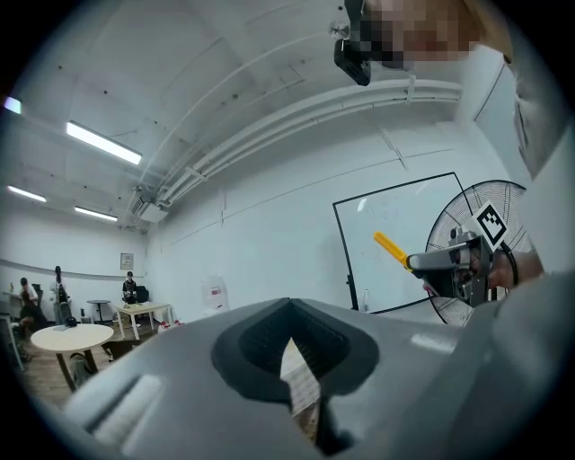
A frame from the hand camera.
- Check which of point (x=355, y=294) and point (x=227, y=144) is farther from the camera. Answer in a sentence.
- Point (x=227, y=144) lies farther out.
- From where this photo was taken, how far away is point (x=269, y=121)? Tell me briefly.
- Roughly 1.168 m.
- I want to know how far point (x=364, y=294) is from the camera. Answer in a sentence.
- It's roughly 0.827 m from the lens.
